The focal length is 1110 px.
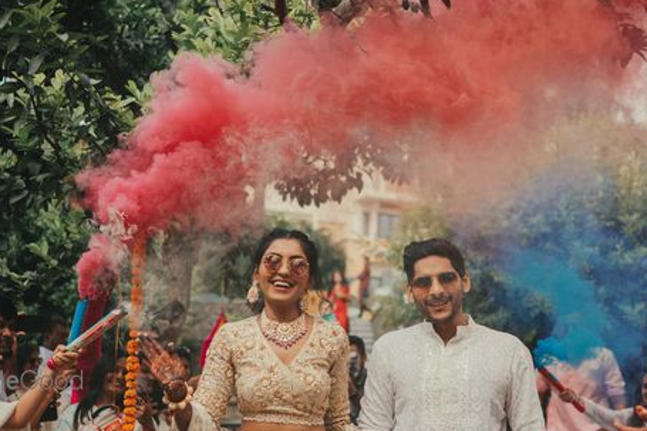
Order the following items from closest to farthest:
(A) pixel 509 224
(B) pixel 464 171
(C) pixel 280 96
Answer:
(C) pixel 280 96, (B) pixel 464 171, (A) pixel 509 224

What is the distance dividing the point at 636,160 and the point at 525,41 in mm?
5448

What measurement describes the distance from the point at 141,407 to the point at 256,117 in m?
1.65

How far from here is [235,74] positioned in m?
6.48

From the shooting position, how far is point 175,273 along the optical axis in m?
6.63

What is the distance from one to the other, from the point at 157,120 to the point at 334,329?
147cm

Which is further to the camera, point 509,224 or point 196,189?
point 509,224

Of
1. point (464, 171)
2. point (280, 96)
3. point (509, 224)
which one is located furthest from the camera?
point (509, 224)

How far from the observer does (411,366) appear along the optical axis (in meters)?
5.42

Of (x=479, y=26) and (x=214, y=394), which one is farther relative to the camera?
(x=479, y=26)

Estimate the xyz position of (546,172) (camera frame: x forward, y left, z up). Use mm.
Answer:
(10200, -2062, 395)

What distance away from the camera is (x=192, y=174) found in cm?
582

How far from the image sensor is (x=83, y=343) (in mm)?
5256

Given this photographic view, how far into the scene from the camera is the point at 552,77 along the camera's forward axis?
6706 millimetres

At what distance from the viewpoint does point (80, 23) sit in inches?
322

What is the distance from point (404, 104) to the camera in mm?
6404

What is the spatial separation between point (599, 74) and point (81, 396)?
148 inches

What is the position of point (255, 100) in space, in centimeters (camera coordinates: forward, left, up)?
(607, 37, 62)

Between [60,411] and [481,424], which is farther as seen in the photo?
[60,411]

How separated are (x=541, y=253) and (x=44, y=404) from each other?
7.38 metres

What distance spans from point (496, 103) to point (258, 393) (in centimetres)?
242

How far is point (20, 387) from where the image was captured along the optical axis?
776cm

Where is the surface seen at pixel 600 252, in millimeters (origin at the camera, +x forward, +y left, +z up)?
(11852, -2992, -397)
